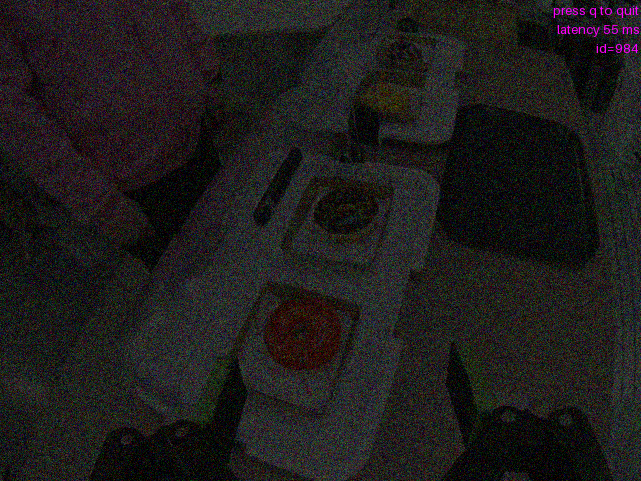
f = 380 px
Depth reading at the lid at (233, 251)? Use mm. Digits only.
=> 334
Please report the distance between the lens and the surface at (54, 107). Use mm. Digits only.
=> 503
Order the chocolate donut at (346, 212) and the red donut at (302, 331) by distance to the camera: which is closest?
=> red donut
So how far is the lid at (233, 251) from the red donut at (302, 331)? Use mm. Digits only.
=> 161
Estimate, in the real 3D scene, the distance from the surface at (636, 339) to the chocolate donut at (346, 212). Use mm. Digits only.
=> 584
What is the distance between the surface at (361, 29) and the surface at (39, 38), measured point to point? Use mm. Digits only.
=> 564
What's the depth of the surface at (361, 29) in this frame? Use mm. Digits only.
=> 636
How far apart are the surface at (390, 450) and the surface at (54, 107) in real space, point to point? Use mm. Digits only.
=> 713
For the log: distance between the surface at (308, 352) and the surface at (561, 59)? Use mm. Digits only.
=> 1010
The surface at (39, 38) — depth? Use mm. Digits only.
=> 402
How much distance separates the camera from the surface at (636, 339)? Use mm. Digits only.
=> 501
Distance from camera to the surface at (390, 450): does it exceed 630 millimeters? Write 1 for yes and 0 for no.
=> 0
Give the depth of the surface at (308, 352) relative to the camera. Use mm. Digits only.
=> 416
